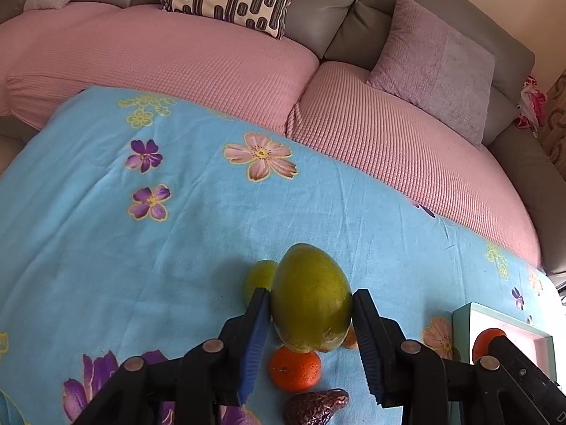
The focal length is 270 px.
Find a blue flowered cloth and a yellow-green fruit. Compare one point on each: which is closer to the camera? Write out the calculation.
Blue flowered cloth: at (118, 239), depth ≈ 19.0 cm
Yellow-green fruit: at (312, 298), depth ≈ 10.8 cm
Comparison: 10.8 < 19.0
Closer: yellow-green fruit
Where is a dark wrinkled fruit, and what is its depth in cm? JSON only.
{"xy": [307, 411], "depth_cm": 15.5}
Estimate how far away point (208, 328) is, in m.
0.19
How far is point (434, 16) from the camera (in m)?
0.59
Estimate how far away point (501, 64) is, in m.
0.71
